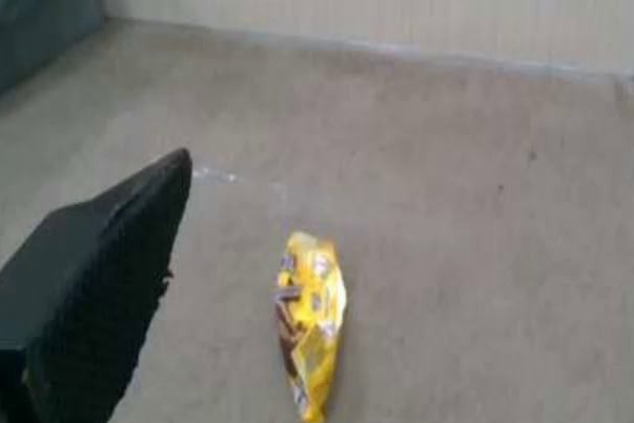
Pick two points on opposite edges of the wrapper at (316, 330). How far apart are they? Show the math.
Real size ≈ 6.7 cm
Opposite edges: (281, 330), (342, 330)
Size in pixels = 342 − 281 = 61 px
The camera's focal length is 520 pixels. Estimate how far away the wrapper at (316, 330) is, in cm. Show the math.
Distance = focal length × real size ÷ size in pixels = 520 × 6.7 ÷ 61 = 57.1 cm
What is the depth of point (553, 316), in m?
0.582
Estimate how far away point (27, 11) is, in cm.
99.1
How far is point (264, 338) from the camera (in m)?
0.566
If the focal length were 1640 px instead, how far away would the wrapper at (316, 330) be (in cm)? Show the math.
Distance = focal length × real size ÷ size in pixels = 1640 × 6.7 ÷ 61 = 180.1 cm
